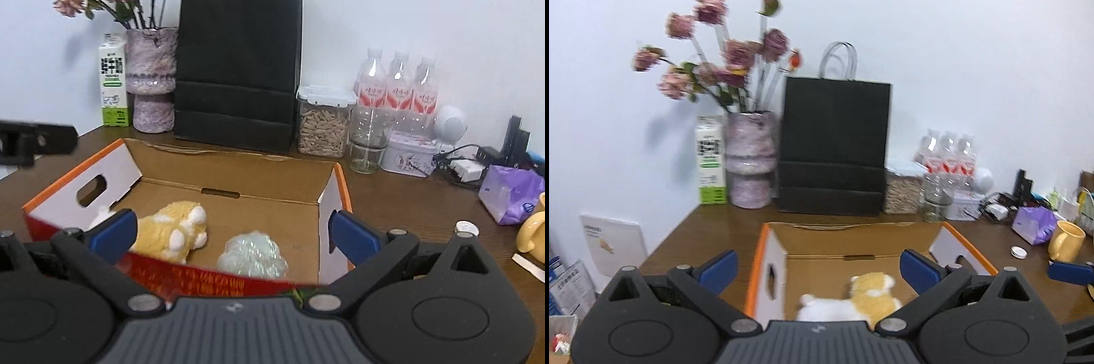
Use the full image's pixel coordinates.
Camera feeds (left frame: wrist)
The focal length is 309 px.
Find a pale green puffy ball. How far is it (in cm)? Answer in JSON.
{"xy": [251, 256], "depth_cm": 26.6}
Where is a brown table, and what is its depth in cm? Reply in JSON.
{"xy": [401, 192], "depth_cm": 47.9}
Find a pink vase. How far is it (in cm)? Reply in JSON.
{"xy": [151, 78], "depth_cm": 66.2}
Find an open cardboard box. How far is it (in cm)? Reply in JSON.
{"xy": [237, 171], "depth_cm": 45.1}
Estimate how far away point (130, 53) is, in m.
0.655
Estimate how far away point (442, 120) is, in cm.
56.1
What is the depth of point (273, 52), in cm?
57.5
